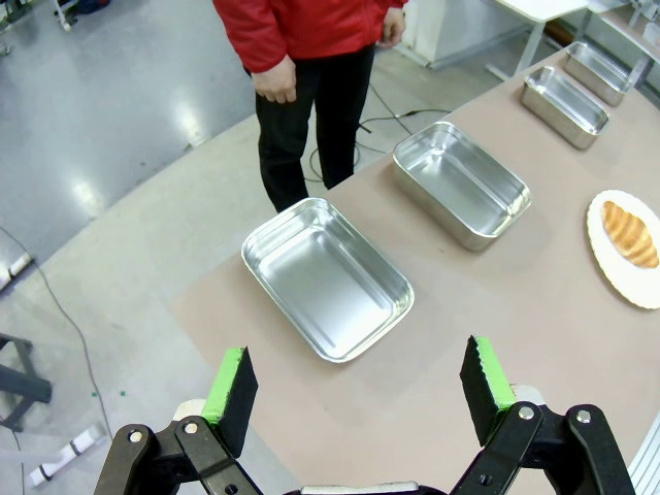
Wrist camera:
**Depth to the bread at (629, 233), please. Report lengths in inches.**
18.1 inches

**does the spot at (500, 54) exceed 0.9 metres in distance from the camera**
yes

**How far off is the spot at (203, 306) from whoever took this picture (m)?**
0.444 metres

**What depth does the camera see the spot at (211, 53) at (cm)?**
213.4 centimetres

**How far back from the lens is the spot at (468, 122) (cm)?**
60.2 centimetres

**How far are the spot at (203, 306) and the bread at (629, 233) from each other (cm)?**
64.1 centimetres

